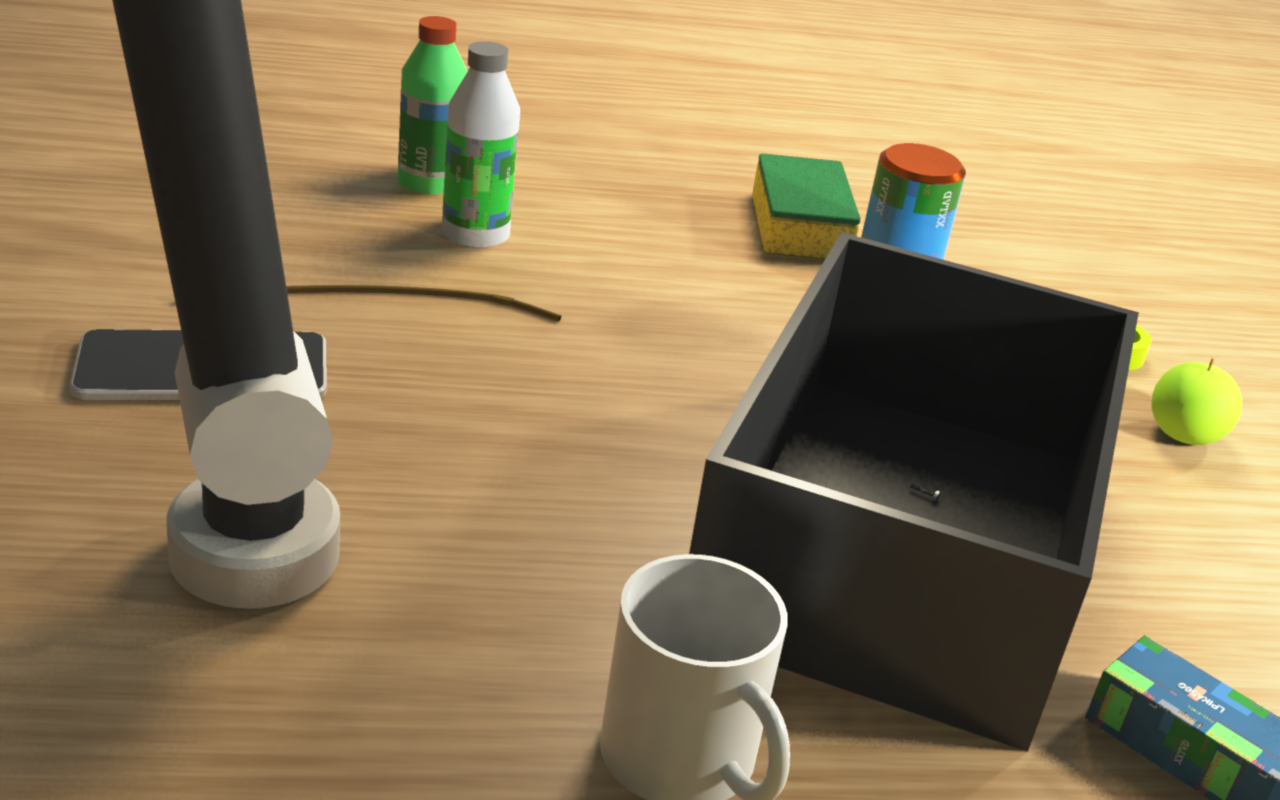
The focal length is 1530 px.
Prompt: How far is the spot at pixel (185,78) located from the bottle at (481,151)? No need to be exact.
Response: 50 cm.

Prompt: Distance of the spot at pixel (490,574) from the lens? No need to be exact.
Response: 88 cm.

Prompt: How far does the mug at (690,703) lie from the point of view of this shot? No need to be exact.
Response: 71 cm.

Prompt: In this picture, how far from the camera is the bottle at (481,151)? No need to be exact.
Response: 116 cm.

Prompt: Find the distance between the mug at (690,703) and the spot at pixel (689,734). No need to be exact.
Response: 2 cm.

